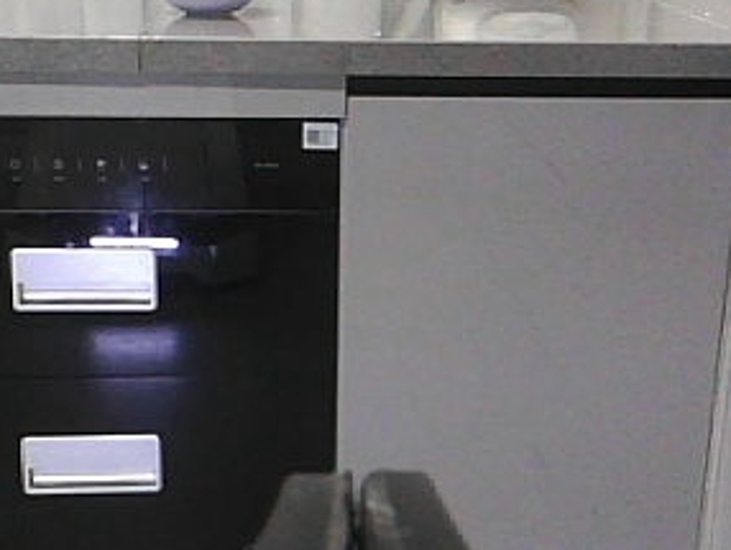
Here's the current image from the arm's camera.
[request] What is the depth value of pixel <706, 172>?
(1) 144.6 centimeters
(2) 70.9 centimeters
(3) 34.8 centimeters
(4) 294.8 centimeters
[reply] 1
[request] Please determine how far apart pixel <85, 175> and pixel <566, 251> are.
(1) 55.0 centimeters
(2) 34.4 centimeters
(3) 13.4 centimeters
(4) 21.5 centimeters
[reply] 1
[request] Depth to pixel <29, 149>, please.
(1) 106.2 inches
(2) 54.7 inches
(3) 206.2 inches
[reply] 2
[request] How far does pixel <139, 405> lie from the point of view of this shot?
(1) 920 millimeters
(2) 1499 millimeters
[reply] 2
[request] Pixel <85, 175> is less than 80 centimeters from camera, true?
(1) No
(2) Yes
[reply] 1
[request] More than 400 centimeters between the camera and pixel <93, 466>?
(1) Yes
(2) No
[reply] 2
